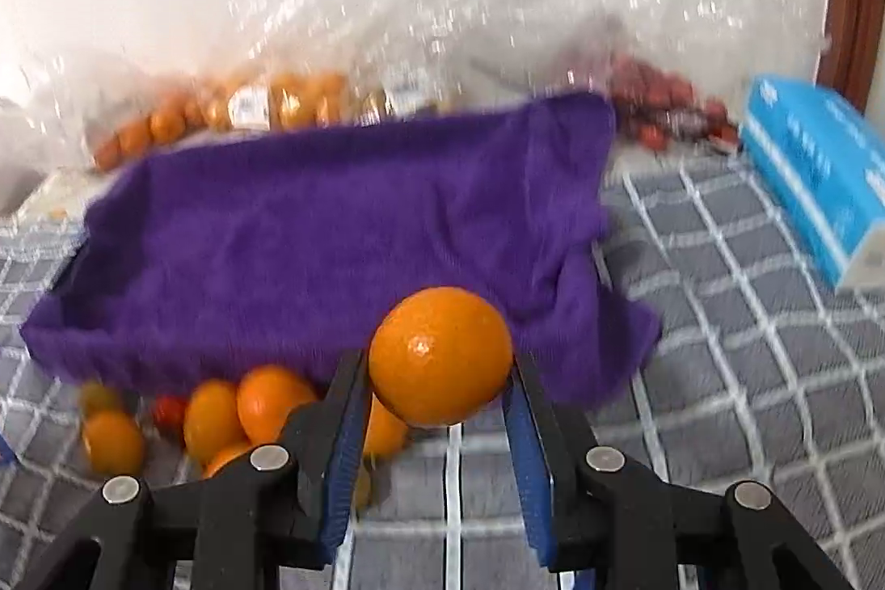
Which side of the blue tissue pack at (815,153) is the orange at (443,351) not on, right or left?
Right
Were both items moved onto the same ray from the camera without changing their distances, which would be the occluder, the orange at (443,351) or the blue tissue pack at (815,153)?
The orange
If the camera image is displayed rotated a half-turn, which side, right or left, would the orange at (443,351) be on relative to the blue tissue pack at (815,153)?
Right
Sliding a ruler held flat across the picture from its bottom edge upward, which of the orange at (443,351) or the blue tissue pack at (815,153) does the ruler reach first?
The orange
